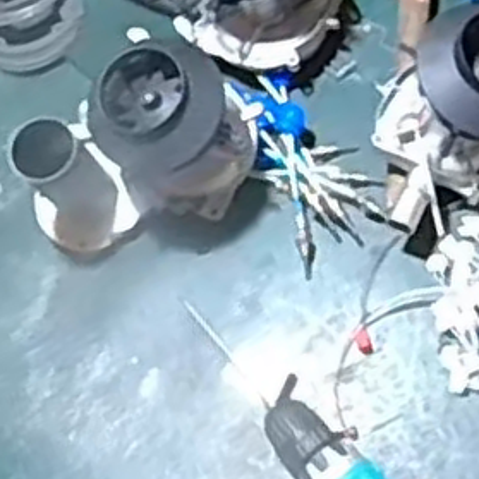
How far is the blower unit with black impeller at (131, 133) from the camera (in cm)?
86.5
